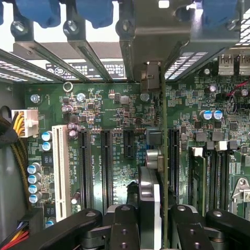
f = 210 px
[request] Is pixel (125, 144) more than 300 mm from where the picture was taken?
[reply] Nope.
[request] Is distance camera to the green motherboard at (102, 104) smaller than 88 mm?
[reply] Nope.
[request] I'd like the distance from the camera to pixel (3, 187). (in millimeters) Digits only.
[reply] 173
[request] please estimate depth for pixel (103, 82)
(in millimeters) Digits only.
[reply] 185
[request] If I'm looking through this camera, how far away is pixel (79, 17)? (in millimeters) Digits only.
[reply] 77
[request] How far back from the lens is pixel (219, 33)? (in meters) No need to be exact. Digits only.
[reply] 0.08
